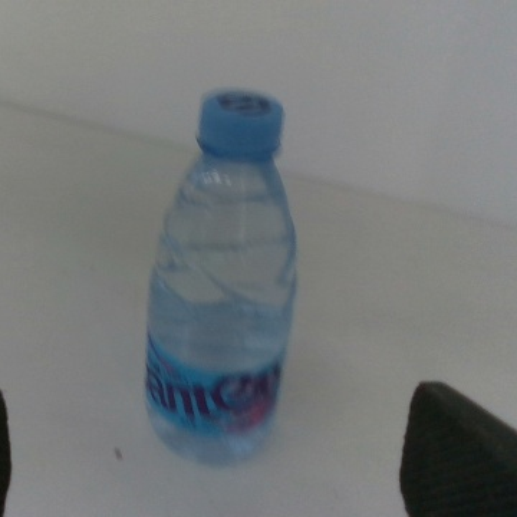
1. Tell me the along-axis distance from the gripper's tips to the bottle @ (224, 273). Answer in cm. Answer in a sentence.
Measured along the approach axis, the fingertips are short of the bottle @ (224, 273) by 13.9 cm.
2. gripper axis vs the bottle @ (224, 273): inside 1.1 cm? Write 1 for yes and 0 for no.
0
